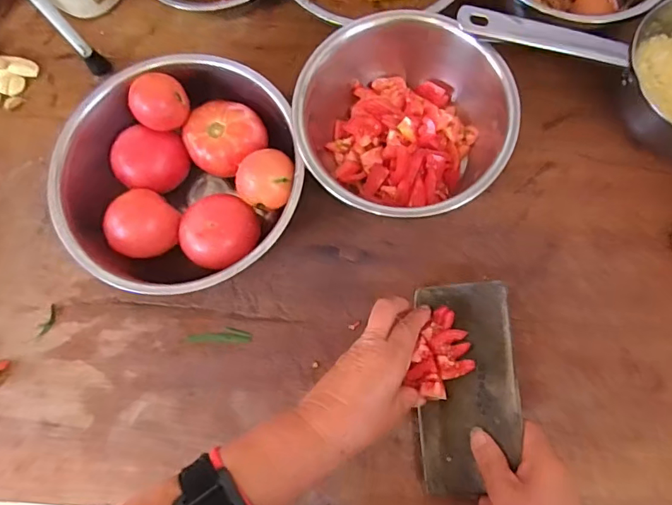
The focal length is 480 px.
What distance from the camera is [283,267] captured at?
1.605 feet

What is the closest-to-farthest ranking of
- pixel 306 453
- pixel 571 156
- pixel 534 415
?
1. pixel 306 453
2. pixel 534 415
3. pixel 571 156

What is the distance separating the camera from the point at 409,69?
50.6 cm

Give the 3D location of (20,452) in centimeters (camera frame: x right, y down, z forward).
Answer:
(-27.6, 17.6, 47.8)

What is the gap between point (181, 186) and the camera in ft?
1.663

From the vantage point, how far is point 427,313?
0.435m

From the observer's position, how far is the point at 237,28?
0.545 m

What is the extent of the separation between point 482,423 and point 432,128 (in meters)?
0.274

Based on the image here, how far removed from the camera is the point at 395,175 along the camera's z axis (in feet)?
1.510

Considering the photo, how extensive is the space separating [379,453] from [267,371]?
12.7cm

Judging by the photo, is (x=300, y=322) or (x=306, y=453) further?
(x=300, y=322)

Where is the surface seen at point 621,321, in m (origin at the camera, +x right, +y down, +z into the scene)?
(0.270, 0.066, 0.430)

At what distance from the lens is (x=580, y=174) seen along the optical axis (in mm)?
471

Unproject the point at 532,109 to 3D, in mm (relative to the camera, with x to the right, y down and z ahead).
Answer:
(209, -152, 486)

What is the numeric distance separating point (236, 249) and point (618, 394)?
37.6 cm

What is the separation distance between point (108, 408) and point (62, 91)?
33.9cm

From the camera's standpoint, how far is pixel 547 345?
0.438m

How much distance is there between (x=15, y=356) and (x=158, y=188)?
20.4cm

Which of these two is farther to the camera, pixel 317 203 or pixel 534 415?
pixel 317 203

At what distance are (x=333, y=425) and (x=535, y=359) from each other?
0.690 ft

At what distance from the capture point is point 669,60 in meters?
0.452

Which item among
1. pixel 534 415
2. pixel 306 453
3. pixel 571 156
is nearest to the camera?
pixel 306 453

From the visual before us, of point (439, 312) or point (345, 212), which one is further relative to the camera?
point (345, 212)
